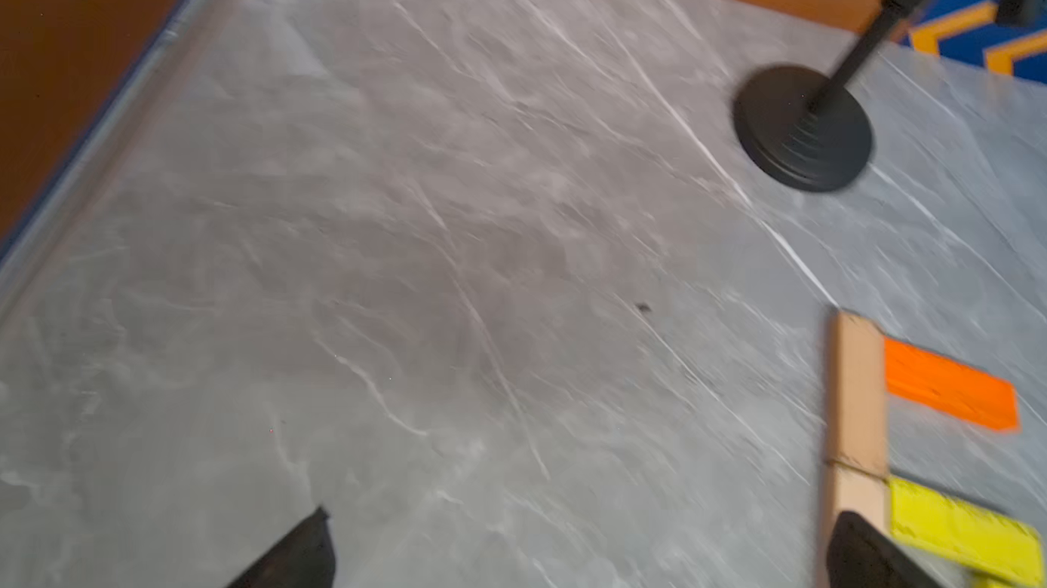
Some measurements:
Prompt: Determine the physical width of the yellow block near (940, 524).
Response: approx. 3.1 cm

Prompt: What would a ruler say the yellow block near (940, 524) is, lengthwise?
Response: approx. 8.8 cm

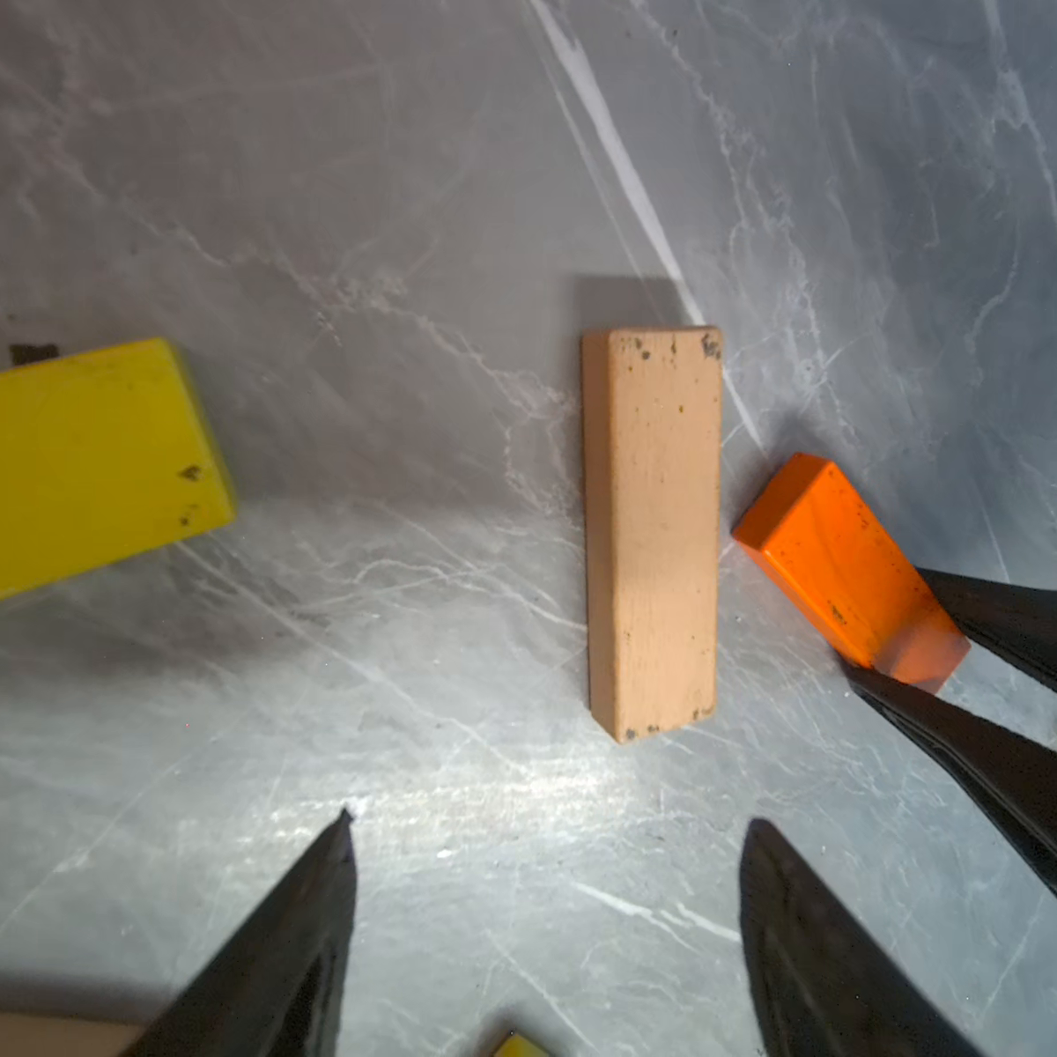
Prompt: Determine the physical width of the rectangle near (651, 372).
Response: approx. 3.2 cm

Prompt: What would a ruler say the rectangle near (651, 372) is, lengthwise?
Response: approx. 8.7 cm

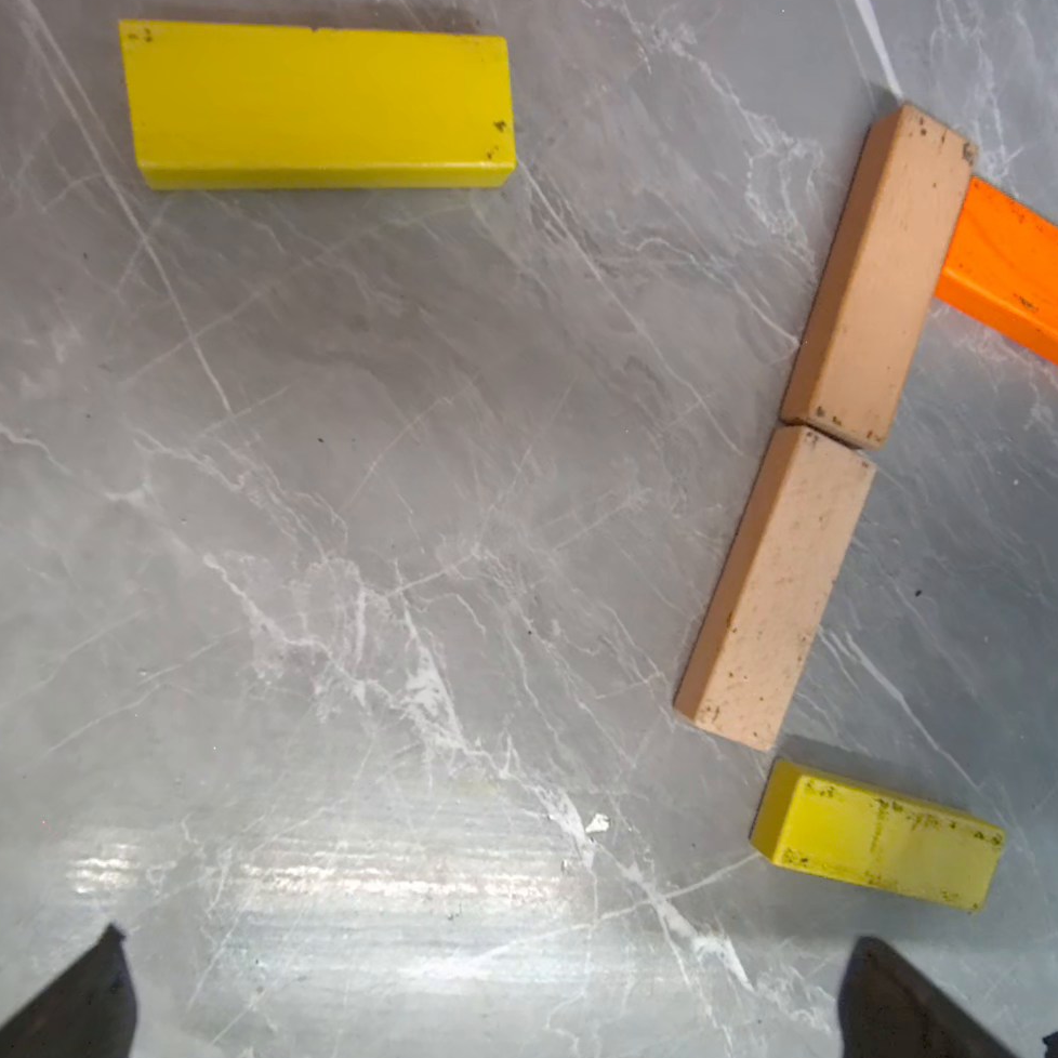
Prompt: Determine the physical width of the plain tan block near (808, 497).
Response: approx. 3.3 cm

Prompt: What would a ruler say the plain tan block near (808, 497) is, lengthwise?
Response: approx. 8.8 cm

